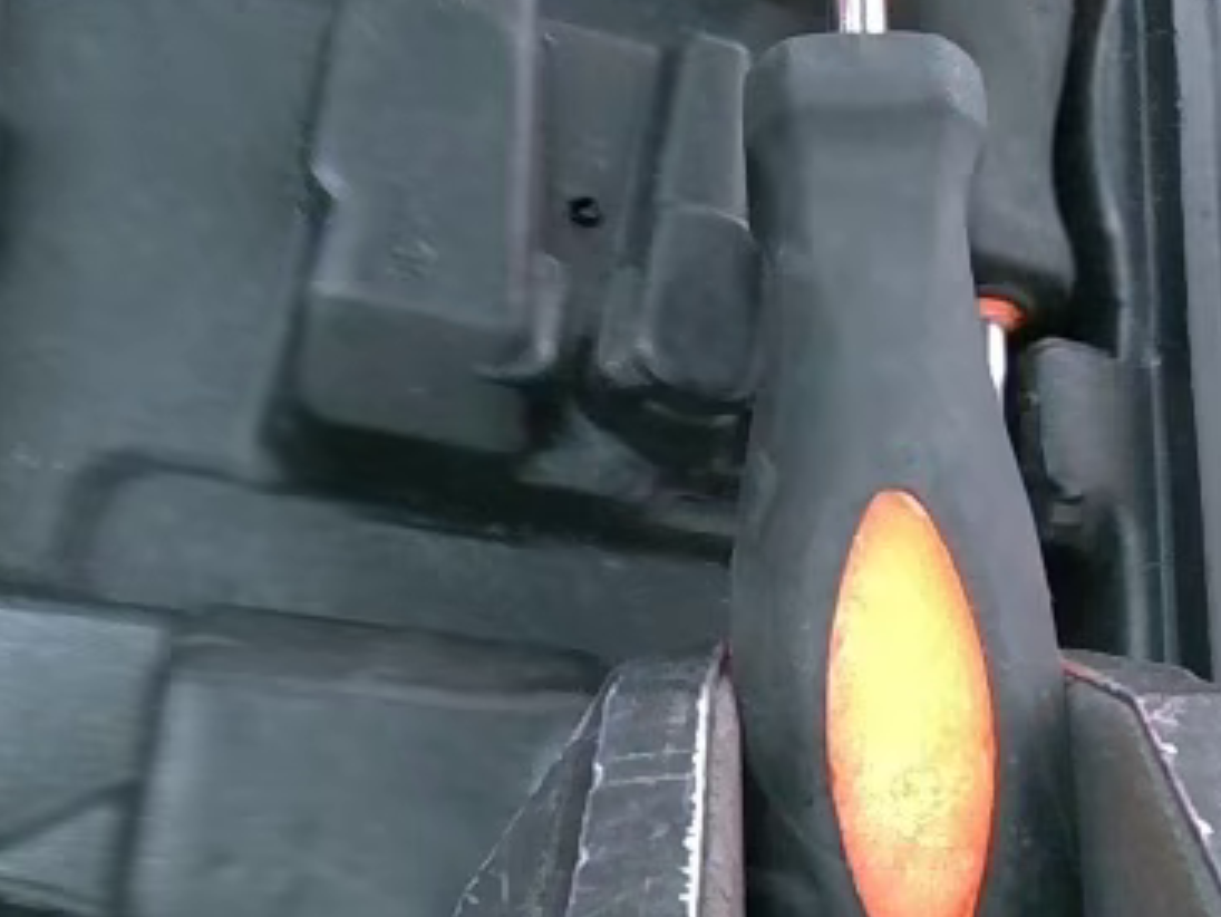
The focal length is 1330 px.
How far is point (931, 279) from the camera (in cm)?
9.5
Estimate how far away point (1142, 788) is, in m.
0.076
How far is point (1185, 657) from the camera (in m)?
0.129
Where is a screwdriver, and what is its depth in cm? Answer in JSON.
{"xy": [864, 660], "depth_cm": 8.5}
